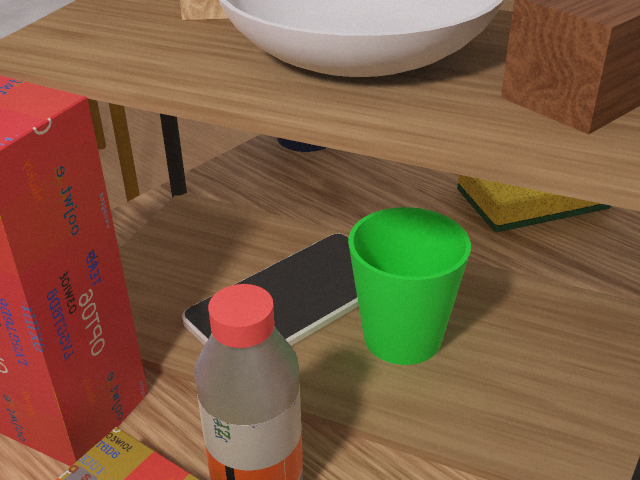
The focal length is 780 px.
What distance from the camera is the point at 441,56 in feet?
1.240

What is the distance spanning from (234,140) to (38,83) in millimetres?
1584

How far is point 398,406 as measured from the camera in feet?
1.562

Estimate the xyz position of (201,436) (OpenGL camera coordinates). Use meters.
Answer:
(-0.071, -0.118, -0.468)

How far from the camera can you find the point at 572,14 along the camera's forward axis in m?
0.333

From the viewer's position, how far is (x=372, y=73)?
37.8 cm

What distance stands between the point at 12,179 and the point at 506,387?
0.313 m

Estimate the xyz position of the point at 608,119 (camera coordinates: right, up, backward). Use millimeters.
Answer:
(132, 55, -357)

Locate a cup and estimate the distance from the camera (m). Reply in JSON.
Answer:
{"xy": [404, 302], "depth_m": 0.462}

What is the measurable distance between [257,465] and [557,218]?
0.362 m

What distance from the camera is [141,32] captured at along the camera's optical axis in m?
0.453

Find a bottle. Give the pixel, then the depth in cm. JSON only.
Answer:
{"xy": [249, 391], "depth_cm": 36.5}

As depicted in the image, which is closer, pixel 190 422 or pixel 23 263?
pixel 23 263

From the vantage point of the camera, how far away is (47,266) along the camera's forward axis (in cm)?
37.9

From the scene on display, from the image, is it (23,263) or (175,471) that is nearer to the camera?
(23,263)

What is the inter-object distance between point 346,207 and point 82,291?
0.299 metres

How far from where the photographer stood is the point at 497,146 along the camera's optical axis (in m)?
0.343

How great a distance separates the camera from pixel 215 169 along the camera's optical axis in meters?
0.715

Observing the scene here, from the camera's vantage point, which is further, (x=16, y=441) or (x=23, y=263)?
(x=16, y=441)
